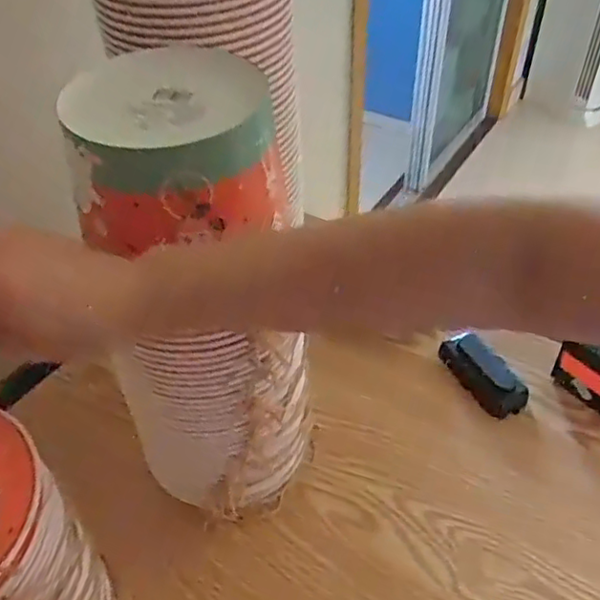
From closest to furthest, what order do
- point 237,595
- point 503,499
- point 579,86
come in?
1. point 237,595
2. point 503,499
3. point 579,86

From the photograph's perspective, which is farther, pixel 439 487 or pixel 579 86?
pixel 579 86

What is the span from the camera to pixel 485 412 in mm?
685

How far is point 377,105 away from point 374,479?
215.2 centimetres

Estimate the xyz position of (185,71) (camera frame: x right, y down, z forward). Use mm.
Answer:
(-73, -147, 411)

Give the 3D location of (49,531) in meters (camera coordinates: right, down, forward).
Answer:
(-0.167, 0.155, 0.427)

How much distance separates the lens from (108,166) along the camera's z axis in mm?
364

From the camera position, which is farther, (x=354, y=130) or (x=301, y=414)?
(x=354, y=130)

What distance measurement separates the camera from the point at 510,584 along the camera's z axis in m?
0.557

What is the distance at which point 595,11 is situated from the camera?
7.581 feet

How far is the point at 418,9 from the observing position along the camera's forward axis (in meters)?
2.226

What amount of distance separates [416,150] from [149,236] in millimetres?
2514

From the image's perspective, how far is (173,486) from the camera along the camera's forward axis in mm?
609

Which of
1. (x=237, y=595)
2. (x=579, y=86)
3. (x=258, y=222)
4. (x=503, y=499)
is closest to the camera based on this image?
(x=258, y=222)

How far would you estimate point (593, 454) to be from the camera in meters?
0.650

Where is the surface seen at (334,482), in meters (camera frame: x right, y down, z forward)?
(0.034, 0.178, 0.627)

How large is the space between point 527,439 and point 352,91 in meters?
2.062

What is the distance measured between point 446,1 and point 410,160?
0.663 meters

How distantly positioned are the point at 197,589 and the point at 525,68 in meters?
2.606

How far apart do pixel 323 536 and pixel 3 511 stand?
12.27 inches

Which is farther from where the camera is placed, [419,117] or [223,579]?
[419,117]

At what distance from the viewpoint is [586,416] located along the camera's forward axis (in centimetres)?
67.3

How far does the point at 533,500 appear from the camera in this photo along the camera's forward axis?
614 millimetres
